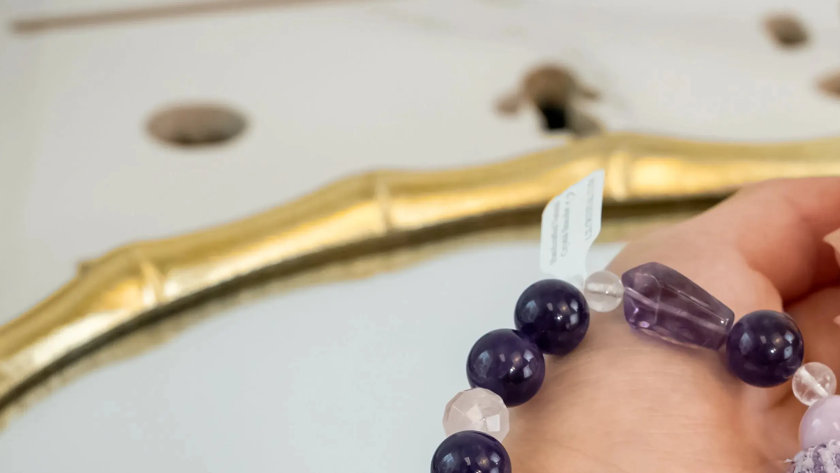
From the camera's viewpoint, is the spot at pixel [450, 308] closer in than the lavender kunzite bead at pixel [674, 308]?
nope

In this photo, does the white paper price tag at pixel [571, 229] lie less than 21 in from the point the shot was taken from?
yep

What's the camera depth reading for the spot at pixel [476, 467], in inches?
I'd estimate 12.9 in.

